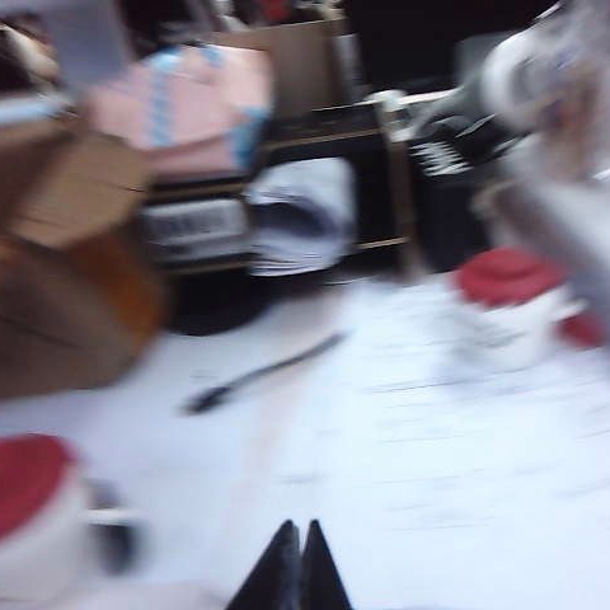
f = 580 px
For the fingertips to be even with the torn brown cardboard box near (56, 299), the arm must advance 24.2 centimeters.
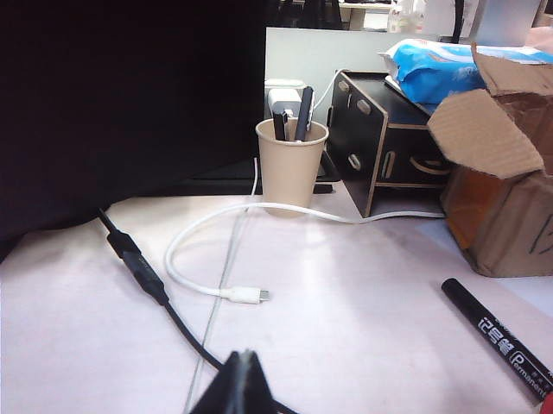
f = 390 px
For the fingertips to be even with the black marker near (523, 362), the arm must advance 11.8 centimeters.
